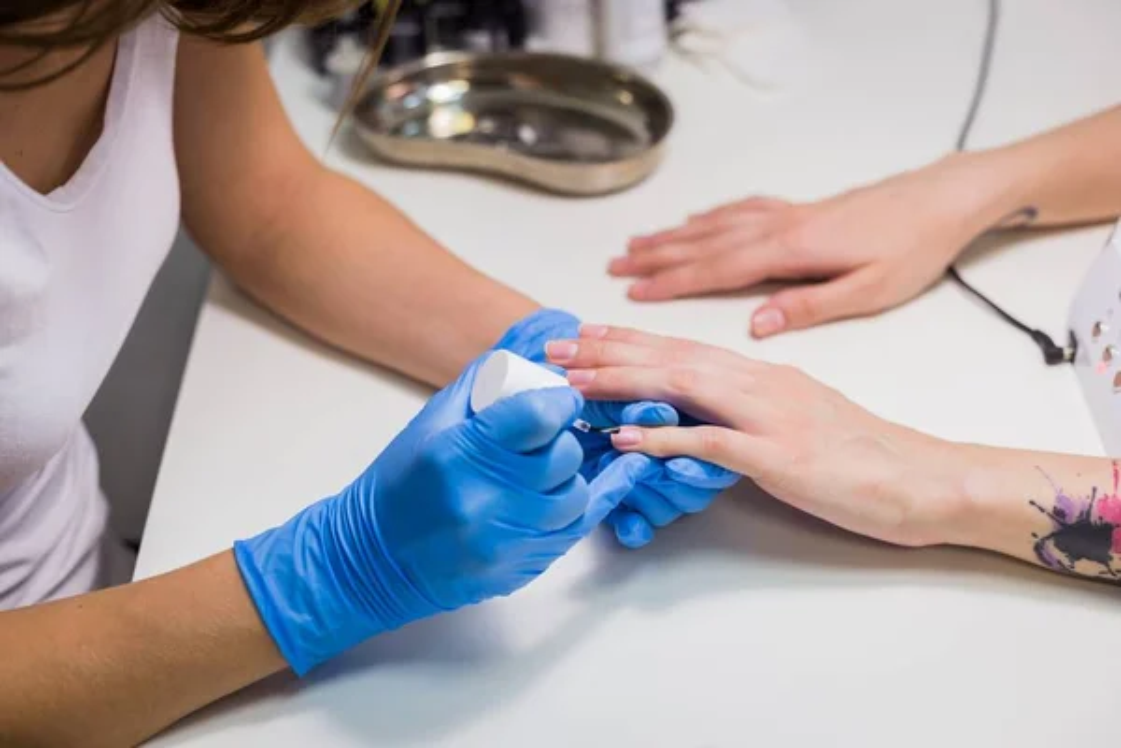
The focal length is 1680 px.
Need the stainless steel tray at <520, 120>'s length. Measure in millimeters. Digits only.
193
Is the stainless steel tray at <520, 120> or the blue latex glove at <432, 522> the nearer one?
blue latex glove
